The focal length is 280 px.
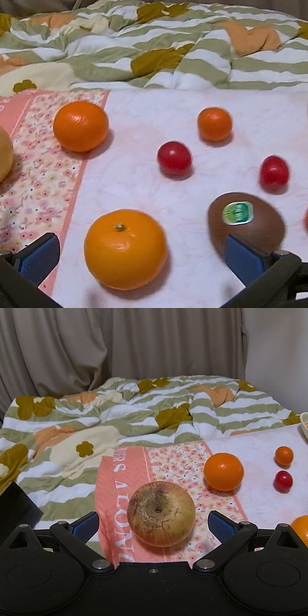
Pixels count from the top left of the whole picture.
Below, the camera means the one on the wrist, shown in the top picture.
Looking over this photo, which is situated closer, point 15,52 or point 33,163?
point 33,163

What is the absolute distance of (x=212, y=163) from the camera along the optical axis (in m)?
0.278

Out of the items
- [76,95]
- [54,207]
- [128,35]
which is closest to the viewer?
[54,207]

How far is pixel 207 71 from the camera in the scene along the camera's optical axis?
2.211ft

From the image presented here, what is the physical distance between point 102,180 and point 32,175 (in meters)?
0.078

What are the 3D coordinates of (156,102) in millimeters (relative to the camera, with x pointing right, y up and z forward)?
(3, 65, 352)

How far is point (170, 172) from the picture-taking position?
0.262 metres

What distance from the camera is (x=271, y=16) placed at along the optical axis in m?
1.061

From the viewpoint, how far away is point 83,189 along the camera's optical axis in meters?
0.265

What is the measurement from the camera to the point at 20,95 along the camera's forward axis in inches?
15.18

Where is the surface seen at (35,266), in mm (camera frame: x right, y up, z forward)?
(-46, -44, 99)

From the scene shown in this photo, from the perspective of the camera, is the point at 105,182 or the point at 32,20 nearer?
the point at 105,182

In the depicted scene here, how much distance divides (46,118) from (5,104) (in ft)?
0.280

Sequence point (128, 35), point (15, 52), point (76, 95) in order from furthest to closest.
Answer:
point (128, 35) → point (15, 52) → point (76, 95)

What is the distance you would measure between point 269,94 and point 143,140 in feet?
0.611

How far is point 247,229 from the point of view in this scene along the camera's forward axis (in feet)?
0.602

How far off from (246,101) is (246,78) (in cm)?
44.3

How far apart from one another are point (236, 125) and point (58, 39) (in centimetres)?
81.1

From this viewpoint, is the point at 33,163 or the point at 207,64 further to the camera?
the point at 207,64

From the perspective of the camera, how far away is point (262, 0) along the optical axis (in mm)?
1264

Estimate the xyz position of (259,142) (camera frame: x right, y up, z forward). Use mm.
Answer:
(114, 13, 294)

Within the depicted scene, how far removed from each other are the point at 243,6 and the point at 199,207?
4.130 ft

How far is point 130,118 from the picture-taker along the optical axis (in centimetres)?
33.3
